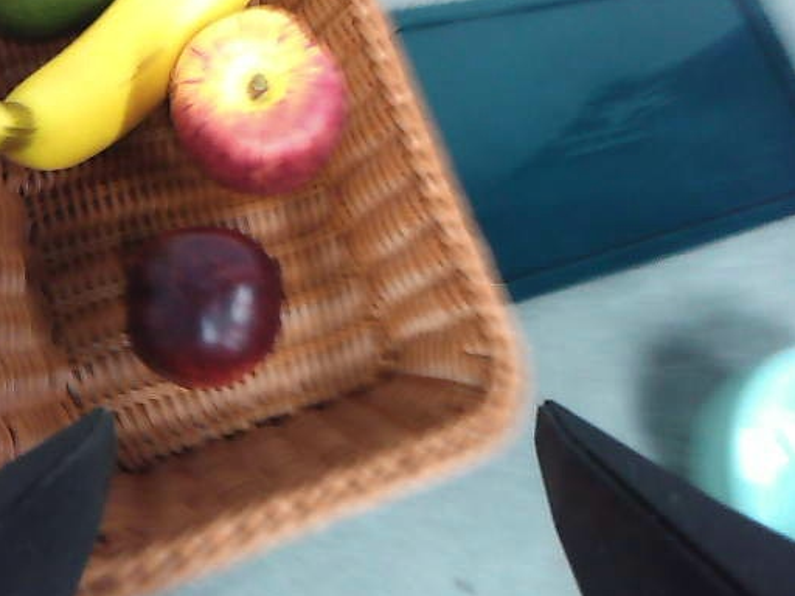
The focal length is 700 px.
In camera coordinates, the woven wicker basket has a depth of 11.8 inches.
Side to side, the width of the red apple seen at (260,92) is about 2.7 inches.
Seen from the camera, the yellow banana lies at a depth of 10.6 inches.
The distance of the woven wicker basket seen at (387,385) from the red apple seen at (260,92) is about 5.2 inches.
